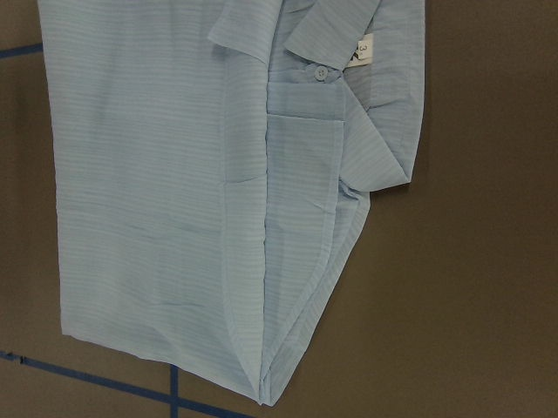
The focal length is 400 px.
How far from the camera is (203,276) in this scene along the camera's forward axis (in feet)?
1.241

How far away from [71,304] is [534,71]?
48.6 cm

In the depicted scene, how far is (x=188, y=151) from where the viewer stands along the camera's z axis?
376mm

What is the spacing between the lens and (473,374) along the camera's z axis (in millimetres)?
314

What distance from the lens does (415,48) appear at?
319mm

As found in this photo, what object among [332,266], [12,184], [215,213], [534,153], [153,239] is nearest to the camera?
[534,153]

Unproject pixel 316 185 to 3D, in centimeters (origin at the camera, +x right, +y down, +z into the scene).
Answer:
(3.1, -1.9, 34.0)

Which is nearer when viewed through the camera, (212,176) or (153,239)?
(212,176)

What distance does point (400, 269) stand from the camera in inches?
13.09

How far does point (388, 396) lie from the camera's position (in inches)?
13.37

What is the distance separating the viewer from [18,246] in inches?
19.65

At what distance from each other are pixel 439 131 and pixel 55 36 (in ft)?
1.257

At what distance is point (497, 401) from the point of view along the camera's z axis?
0.309m

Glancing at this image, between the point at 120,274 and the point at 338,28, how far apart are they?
317 millimetres

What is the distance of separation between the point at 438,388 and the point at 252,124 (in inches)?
10.45

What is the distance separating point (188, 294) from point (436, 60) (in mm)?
298

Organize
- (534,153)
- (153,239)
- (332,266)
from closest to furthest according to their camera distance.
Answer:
(534,153), (332,266), (153,239)

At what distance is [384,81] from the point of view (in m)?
0.328

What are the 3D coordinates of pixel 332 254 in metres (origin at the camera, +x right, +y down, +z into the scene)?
(0.045, 0.040, 0.342)

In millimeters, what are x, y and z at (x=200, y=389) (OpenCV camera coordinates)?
(-81, 185, 409)

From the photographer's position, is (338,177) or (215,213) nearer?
(338,177)

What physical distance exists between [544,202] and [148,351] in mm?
379

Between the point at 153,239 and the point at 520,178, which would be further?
the point at 153,239
